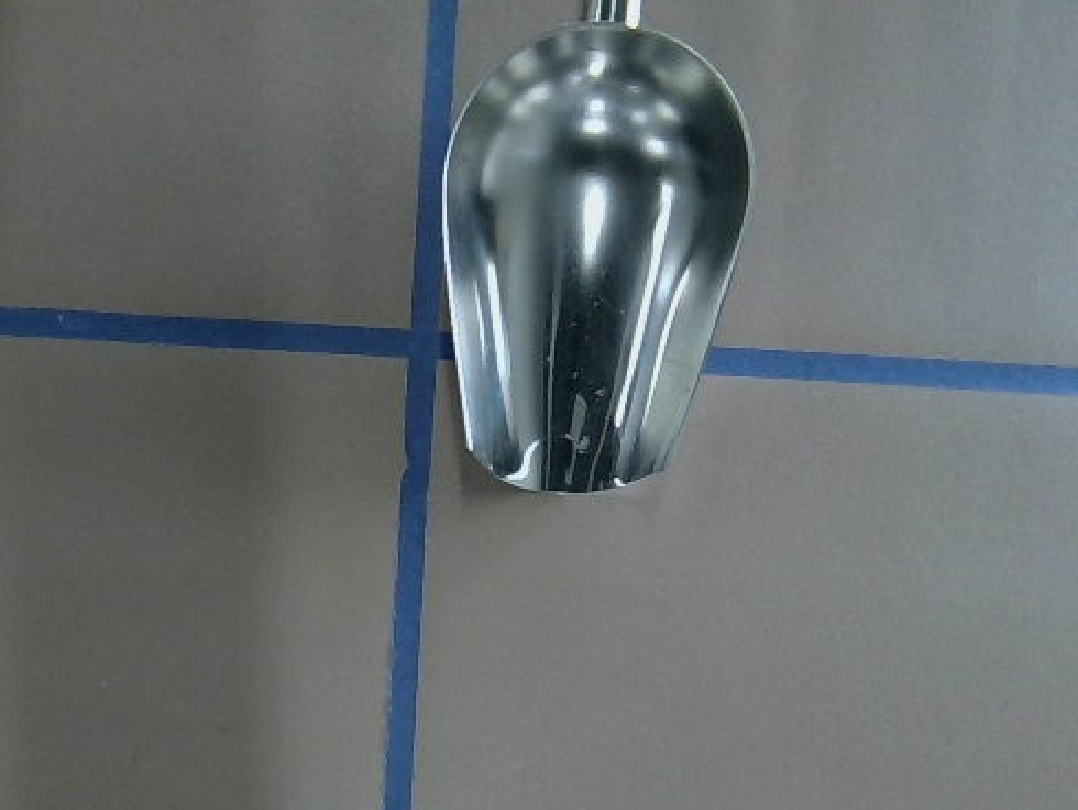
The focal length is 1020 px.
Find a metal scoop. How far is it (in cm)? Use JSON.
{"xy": [595, 260], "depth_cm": 32.4}
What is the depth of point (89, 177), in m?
0.351
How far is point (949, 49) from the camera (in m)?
0.358
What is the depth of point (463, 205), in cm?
32.6
